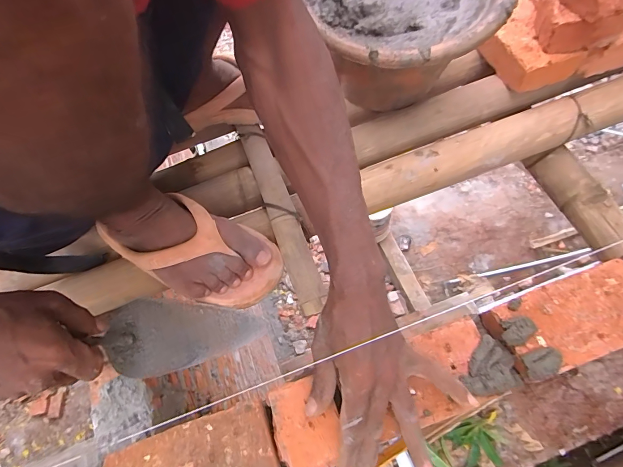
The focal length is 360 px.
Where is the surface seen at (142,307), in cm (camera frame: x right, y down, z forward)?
(-19.6, 8.6, 40.0)

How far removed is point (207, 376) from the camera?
760 mm

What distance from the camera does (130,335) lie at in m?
0.39

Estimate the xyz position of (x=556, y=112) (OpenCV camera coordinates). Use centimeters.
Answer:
(33.6, -16.8, 51.6)

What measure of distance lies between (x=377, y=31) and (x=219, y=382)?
0.77m

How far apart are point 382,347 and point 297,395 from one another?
0.11m

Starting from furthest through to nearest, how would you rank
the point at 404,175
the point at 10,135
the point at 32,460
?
1. the point at 32,460
2. the point at 404,175
3. the point at 10,135

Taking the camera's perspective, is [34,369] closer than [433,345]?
Yes

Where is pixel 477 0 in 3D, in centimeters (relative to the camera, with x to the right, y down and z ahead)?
(19.3, -27.4, 43.2)

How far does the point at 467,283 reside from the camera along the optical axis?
267.3cm

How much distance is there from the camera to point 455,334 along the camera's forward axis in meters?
0.38

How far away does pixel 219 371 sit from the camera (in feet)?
2.82

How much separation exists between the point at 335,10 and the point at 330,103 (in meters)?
0.22

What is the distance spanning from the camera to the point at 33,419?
2.13m

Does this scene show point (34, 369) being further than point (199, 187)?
No

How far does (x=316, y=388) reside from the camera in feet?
1.11

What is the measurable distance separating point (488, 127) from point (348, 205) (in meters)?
0.30

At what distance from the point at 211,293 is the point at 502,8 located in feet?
1.50

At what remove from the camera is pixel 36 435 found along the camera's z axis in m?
2.09

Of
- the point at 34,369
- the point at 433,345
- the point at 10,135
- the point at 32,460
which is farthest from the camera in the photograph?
the point at 32,460

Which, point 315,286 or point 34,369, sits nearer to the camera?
point 34,369

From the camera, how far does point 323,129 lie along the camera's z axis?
12.23 inches

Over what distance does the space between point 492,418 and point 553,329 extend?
2.46m
